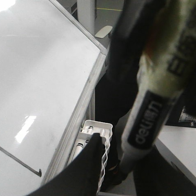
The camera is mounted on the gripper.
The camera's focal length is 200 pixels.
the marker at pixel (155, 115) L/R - Right
